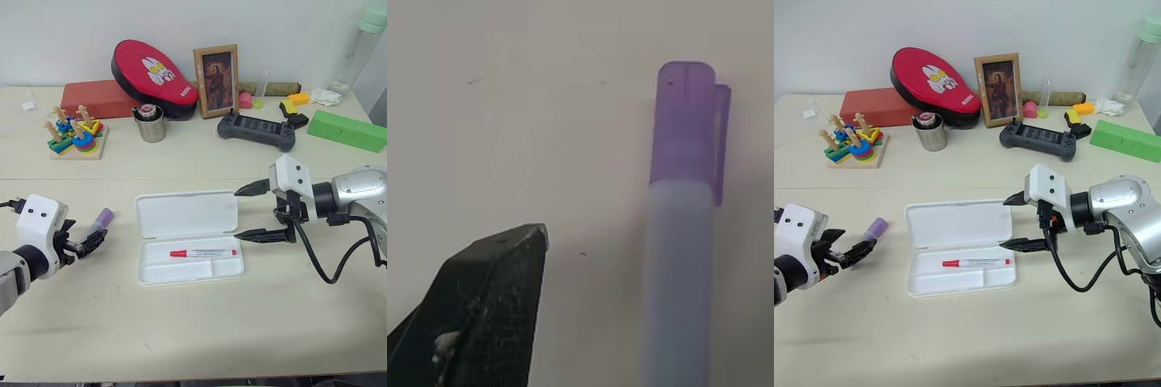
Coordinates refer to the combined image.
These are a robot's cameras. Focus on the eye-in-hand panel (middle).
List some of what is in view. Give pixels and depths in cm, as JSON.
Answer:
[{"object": "purple marker", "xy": [684, 260], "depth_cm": 12.9}]

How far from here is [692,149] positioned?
0.139 meters

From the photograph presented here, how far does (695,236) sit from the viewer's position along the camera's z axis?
130mm

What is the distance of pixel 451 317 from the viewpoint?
7.0 centimetres

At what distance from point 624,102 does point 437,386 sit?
0.412 feet

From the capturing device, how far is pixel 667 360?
0.121 m

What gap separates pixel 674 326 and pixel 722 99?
6.7 centimetres

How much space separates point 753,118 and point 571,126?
0.056 meters

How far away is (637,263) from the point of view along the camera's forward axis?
0.494 ft

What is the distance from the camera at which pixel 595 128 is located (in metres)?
0.173

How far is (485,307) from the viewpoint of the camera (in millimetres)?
73

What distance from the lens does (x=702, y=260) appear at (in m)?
0.129

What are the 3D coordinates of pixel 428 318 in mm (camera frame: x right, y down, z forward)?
(-18, 15, 71)

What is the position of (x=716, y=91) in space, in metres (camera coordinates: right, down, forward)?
(0.037, -0.028, 0.147)
